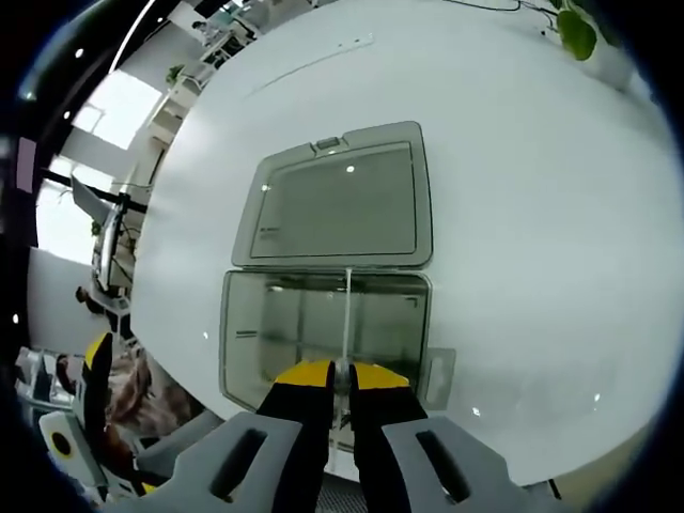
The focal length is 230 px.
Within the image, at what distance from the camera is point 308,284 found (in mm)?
193

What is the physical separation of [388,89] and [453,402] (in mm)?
311

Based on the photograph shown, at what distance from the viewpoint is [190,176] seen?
37.3cm

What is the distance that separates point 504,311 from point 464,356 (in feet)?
0.14

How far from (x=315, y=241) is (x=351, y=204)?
37mm

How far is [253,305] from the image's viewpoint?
0.660ft

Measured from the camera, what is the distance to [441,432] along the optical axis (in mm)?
52

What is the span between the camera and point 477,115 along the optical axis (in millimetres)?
153

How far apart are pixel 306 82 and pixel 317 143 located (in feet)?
0.65

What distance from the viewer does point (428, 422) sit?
58mm

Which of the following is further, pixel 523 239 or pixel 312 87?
pixel 312 87

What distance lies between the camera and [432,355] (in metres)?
0.10

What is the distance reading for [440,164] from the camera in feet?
0.54

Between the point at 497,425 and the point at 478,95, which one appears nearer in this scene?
the point at 497,425

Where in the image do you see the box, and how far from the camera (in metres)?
(228, 321), 0.173 metres

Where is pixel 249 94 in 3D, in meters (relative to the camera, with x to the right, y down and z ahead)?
(-0.197, -0.353, 0.352)

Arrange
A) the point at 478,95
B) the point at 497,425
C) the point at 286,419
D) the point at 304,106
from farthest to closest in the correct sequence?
the point at 304,106 → the point at 478,95 → the point at 497,425 → the point at 286,419

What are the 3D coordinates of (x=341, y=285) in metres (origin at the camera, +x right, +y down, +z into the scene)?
(-0.001, 0.019, 0.180)

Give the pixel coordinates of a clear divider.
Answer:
[347, 310]
